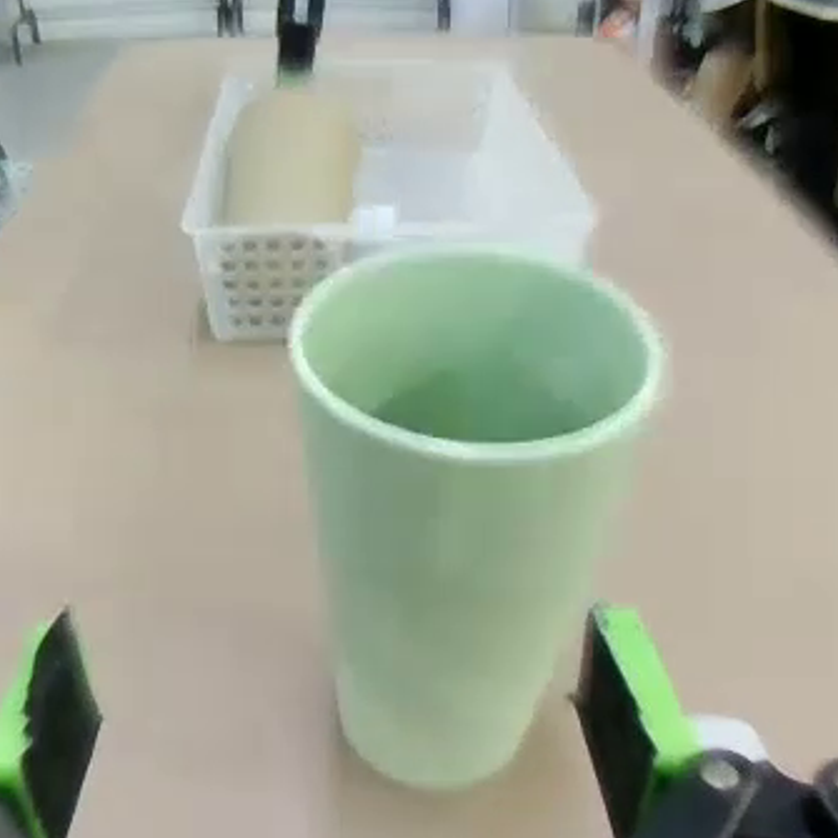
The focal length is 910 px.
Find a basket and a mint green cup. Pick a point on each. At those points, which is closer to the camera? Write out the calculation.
Basket: at (459, 166), depth ≈ 67.9 cm
Mint green cup: at (481, 386), depth ≈ 25.6 cm
Comparison: 25.6 < 67.9
Closer to the camera: mint green cup
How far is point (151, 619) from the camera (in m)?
0.337
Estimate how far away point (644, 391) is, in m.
0.191
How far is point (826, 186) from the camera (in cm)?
186.7
